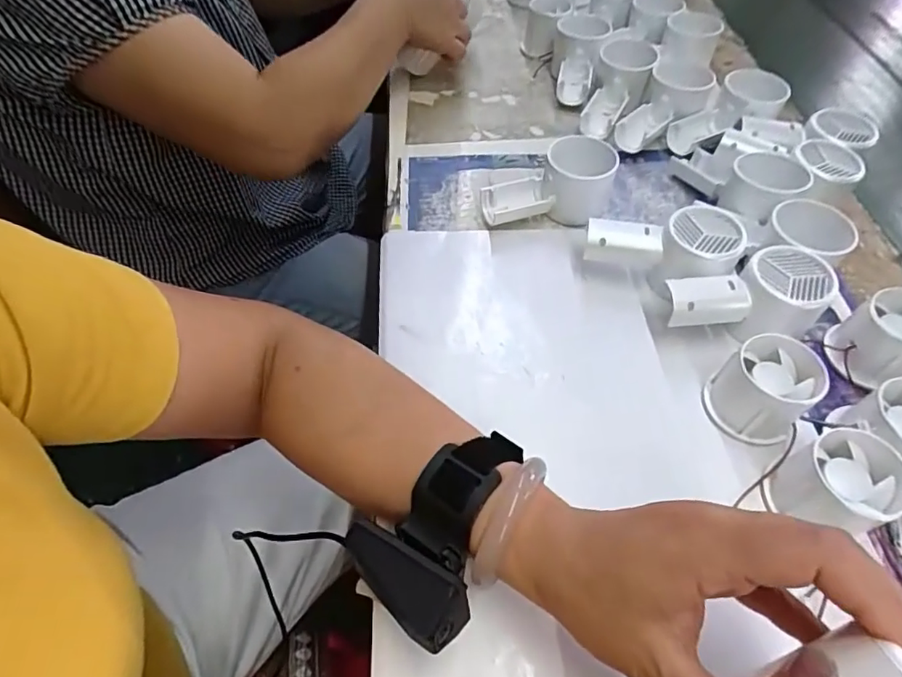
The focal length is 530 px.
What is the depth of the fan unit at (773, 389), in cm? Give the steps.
Opposite edges: (806, 345), (725, 433)
Real size ≈ 7.7 cm
Apparent size = sqrt((806 - 725)^2 + (433 - 345)^2) = 120 px
Distance from the camera = focal length * real size / apparent size = 530 * 7.7 / 120 = 34.0 cm
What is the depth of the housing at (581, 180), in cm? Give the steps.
Opposite edges: (580, 135), (580, 226)
Real size ≈ 7.9 cm
Apparent size = 226 - 135 = 91 px
Distance from the camera = focal length * real size / apparent size = 530 * 7.9 / 91 = 46.0 cm
